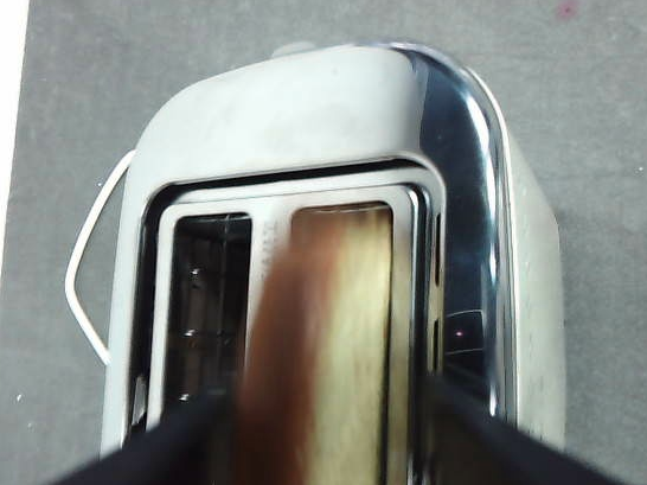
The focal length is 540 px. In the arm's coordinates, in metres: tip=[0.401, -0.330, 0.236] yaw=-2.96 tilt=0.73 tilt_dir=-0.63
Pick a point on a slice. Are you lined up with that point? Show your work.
Slice: pixel (321, 389)
Spot straight below the gripper: (344, 389)
Error right in the picture ≈ -0.005 m
Error up in the picture ≈ 0.000 m
Picture right, in the arm's axes = (cos(yaw), sin(yaw)) = (cos(-2.96), sin(-2.96)) = (-0.984, -0.181)
Picture up, in the arm's axes = (-sin(yaw), cos(yaw)) = (0.181, -0.984)
Move = error right × picture right + error up × picture up = -0.005 × (-0.984, -0.181) + 0.000 × (0.181, -0.984) = (0.005, 0.001) m
Goal = tip + move = (0.401, -0.330) + (0.005, 0.001) = (0.406, -0.329) m
Distance to move = √(0.005² + 0.001²) = 0.005 m
Lined up (within 0.02 m)? 0.005 < 0.02, so yes
